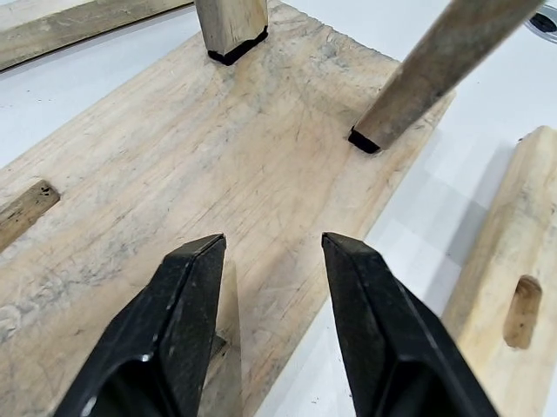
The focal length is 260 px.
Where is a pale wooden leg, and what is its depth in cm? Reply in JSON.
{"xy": [471, 26], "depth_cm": 8.4}
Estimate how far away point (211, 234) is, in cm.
12.1
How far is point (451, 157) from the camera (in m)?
0.170
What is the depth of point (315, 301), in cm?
10.8
